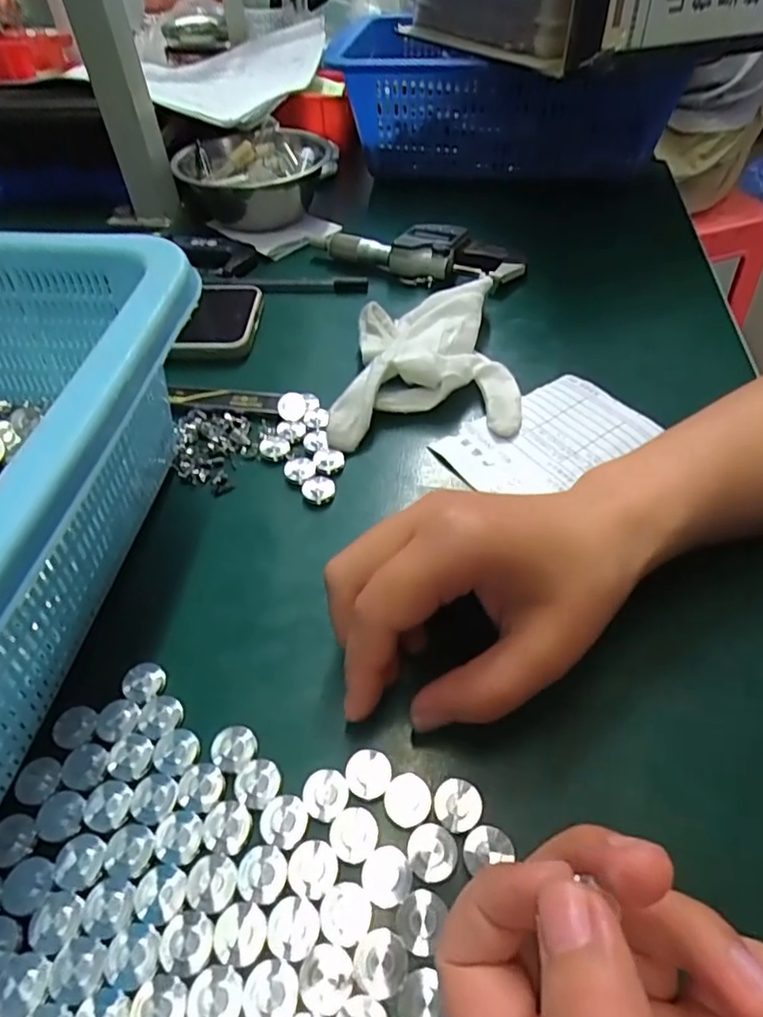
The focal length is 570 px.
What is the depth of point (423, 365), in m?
0.31
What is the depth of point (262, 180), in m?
0.45
